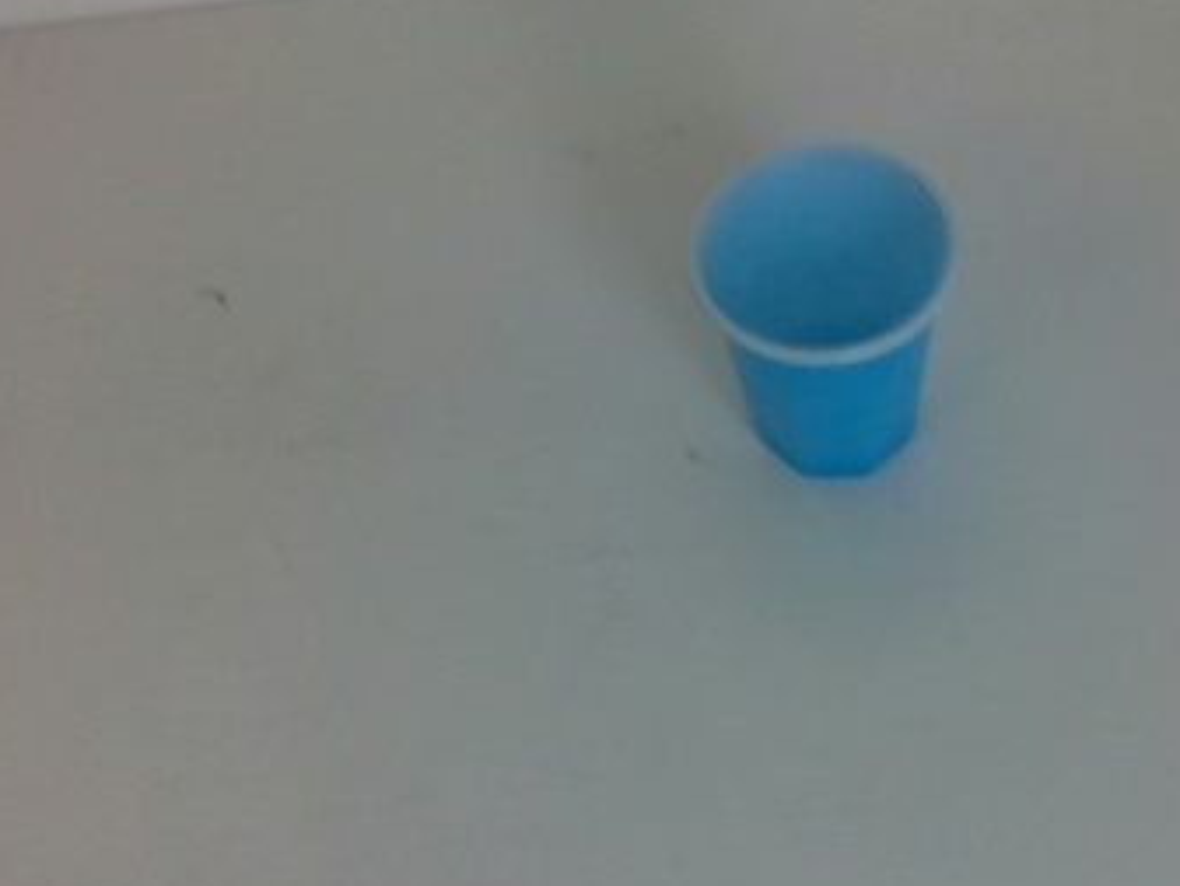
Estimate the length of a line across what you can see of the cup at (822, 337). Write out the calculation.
Actual size ≈ 9.2 cm
Edges: (822, 145), (822, 474)
Size in pixels = 474 - 145 = 329 px
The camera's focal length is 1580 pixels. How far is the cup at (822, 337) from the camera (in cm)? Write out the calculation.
Depth = focal length × actual size / size in pixels = 1580 × 9.2 / 329 = 44.2 cm
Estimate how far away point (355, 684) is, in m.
0.452
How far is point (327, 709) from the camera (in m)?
0.449
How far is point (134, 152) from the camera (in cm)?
55.8
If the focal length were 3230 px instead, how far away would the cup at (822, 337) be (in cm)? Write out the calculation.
Depth = focal length × actual size / size in pixels = 3230 × 9.2 / 329 = 90.3 cm
